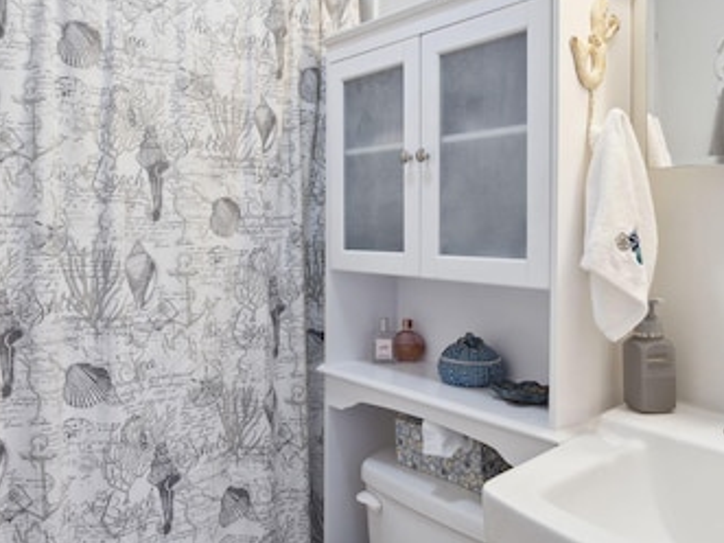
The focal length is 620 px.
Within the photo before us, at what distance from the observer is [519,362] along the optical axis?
56.4 inches

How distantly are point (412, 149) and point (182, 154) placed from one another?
55 cm

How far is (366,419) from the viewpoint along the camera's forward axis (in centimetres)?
172

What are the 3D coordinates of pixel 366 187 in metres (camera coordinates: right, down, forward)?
(0.01, -0.21, 1.53)

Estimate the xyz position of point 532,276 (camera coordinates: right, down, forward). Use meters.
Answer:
(0.30, 0.01, 1.13)

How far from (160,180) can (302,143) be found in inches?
16.4

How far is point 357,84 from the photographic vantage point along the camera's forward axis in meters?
1.52

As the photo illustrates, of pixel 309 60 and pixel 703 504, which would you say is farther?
pixel 309 60

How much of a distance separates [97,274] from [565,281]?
97cm

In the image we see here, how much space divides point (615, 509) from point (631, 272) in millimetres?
374

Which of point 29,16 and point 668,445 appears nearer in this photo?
point 668,445

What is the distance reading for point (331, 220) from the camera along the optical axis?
5.26ft

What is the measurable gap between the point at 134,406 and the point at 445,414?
70 centimetres

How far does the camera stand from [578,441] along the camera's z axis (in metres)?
1.07

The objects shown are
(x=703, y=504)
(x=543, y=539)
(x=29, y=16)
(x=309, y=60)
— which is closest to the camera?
(x=543, y=539)

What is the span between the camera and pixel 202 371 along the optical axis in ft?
4.93

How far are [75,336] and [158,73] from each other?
2.06ft

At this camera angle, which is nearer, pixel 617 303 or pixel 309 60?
pixel 617 303

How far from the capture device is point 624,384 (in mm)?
1184

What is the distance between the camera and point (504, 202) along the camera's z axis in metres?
1.20

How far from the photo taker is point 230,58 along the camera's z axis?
1.51 m

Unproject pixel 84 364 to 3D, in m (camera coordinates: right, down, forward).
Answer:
(-0.61, 0.20, 1.34)

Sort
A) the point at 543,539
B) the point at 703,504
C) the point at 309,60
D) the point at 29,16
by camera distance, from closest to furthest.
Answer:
the point at 543,539 < the point at 703,504 < the point at 29,16 < the point at 309,60
